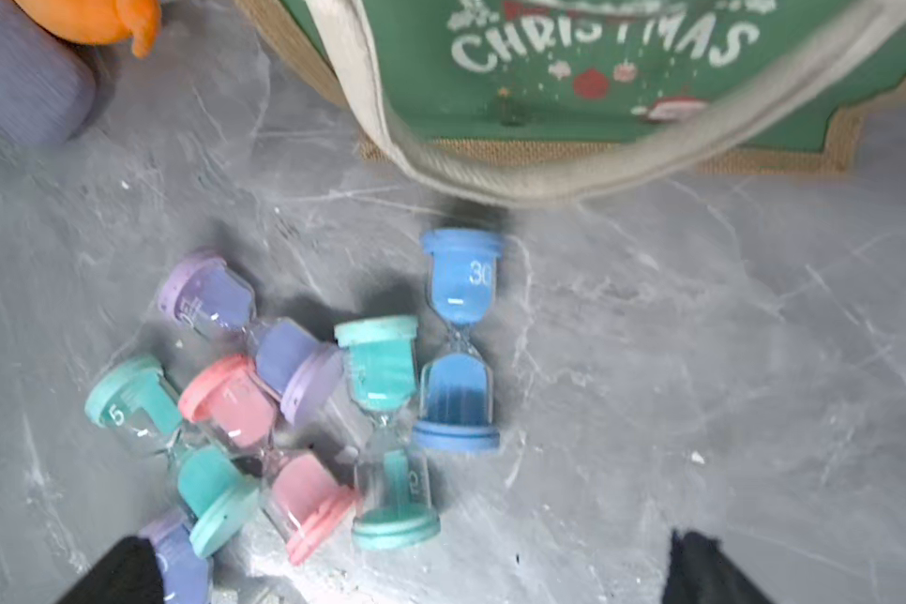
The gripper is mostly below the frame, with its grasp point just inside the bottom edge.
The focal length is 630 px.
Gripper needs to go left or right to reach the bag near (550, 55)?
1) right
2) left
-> 1) right
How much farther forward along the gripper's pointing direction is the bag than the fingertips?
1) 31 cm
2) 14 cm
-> 2) 14 cm
